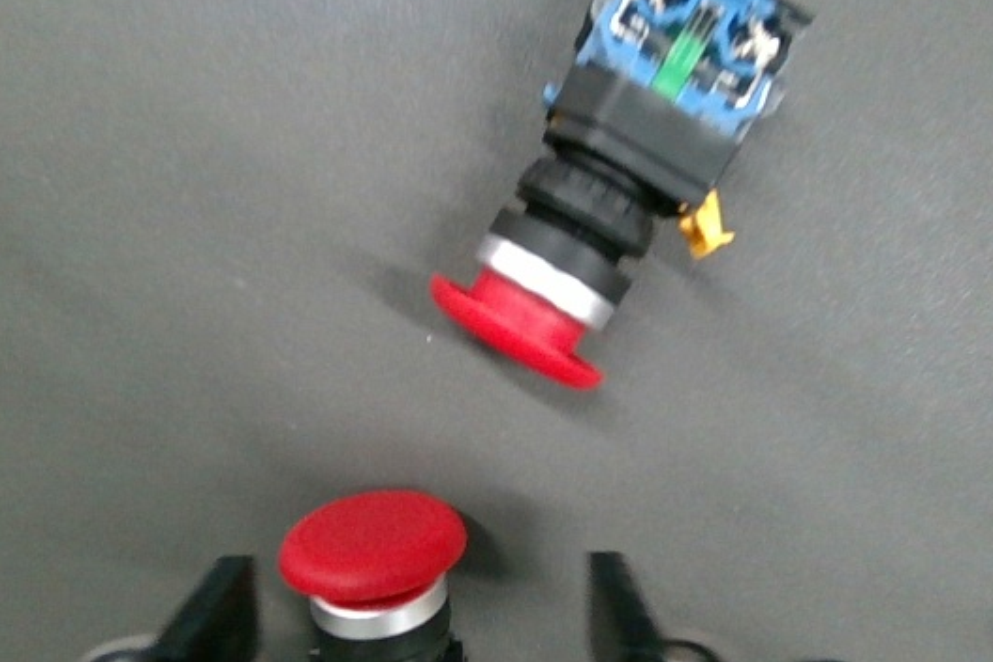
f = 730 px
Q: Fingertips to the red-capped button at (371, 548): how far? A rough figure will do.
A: about 1 in
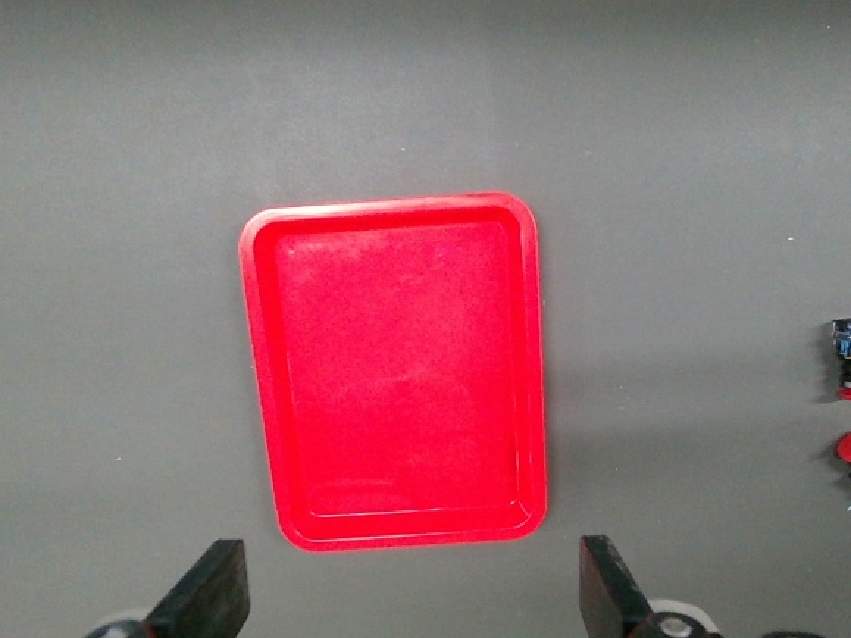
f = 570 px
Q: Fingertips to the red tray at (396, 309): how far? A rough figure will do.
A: about 16 in
